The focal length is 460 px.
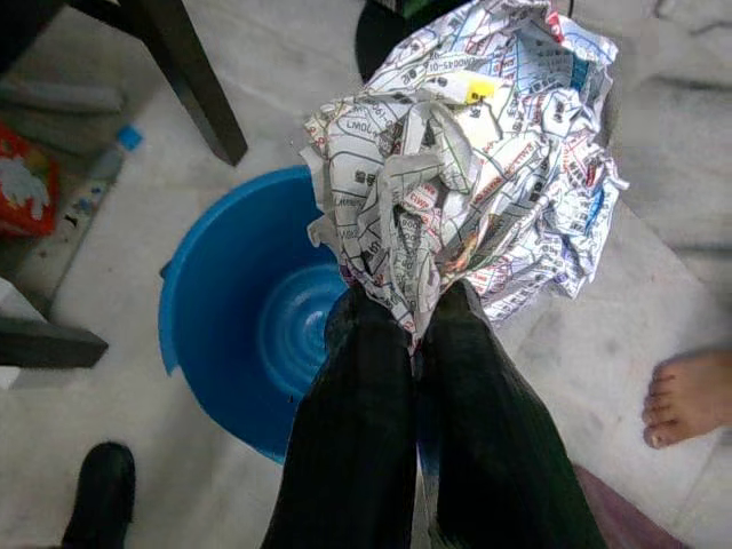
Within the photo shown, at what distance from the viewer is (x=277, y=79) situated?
2.382 feet

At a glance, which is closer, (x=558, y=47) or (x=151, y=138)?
(x=558, y=47)

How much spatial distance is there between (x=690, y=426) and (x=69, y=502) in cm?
83.2

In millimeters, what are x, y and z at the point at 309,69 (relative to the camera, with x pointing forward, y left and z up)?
(732, 86, 318)

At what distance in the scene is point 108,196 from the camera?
0.683m

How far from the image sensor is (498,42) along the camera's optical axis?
99 mm

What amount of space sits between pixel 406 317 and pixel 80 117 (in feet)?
2.634

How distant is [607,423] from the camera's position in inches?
25.52

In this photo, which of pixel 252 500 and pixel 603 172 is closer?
pixel 603 172

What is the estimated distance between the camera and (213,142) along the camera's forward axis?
64.3 cm

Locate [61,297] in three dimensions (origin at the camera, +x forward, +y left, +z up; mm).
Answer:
(649, 422, -37)

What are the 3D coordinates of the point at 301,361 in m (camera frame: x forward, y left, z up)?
(0.643, 0.086, -0.125)

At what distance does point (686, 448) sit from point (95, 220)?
0.898 m

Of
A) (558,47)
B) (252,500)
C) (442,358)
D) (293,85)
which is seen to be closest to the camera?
(442,358)

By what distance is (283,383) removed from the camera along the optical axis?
2.060 feet

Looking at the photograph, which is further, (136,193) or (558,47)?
(136,193)

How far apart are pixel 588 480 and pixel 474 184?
25.87 inches

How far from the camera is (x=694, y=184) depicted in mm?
720

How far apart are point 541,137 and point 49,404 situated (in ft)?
2.399

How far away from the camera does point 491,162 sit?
0.094 m

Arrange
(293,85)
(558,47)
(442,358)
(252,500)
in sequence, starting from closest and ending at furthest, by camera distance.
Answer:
(442,358) < (558,47) < (252,500) < (293,85)

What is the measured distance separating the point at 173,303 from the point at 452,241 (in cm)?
35.2

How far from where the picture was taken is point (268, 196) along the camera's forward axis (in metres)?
0.426
